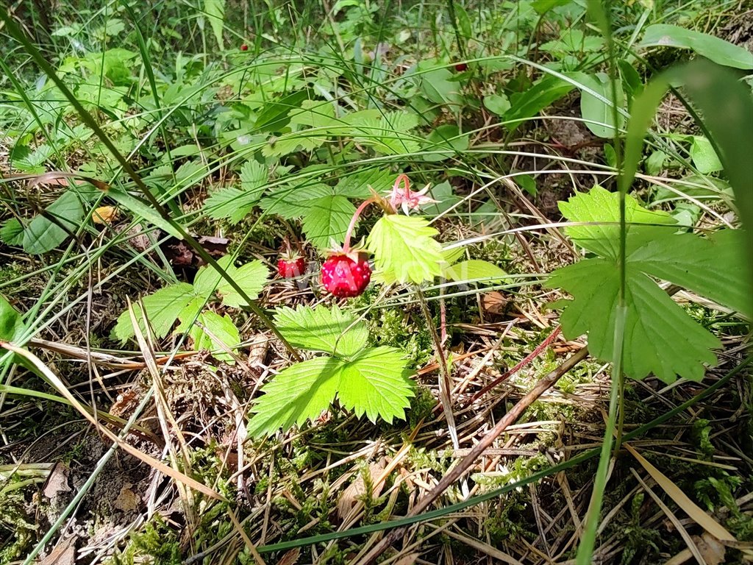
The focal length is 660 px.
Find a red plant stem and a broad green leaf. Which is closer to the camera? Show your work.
Red plant stem: at (516, 366), depth ~ 16.9 cm
Broad green leaf: at (643, 322), depth ~ 13.8 cm
Comparison: 13.8 < 16.9
Closer: broad green leaf
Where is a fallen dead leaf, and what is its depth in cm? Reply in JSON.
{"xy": [358, 490], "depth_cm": 15.7}
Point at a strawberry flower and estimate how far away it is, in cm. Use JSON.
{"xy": [407, 195], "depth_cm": 15.4}
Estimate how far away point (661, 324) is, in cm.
13.7
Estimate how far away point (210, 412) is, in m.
0.184
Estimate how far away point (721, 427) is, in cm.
14.7
